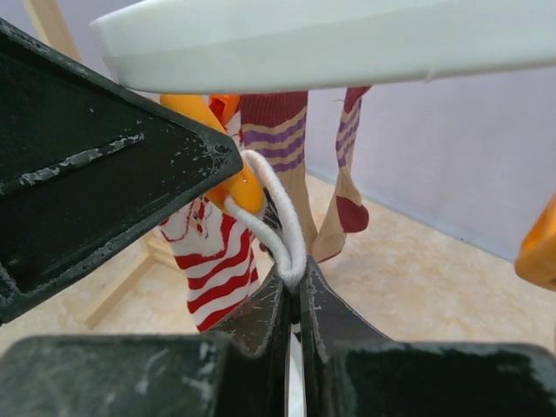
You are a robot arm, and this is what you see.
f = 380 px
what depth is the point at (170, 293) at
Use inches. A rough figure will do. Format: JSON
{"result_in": 22}
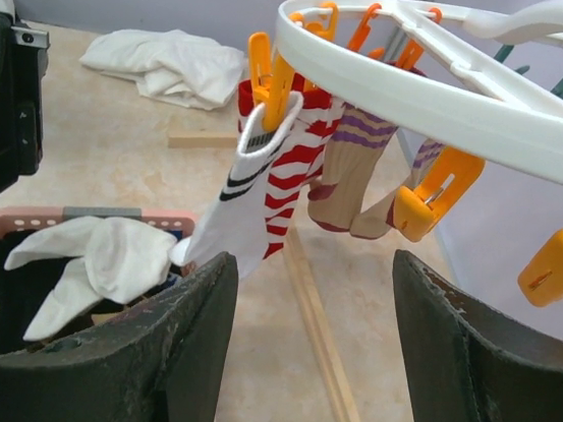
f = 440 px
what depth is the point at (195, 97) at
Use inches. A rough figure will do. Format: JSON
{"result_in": 29}
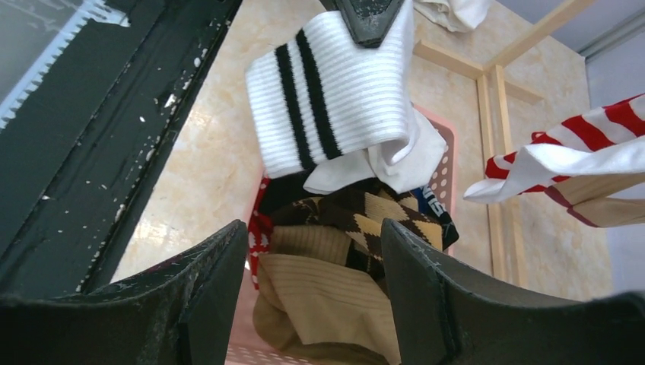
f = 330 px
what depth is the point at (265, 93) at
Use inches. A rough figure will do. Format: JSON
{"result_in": 7}
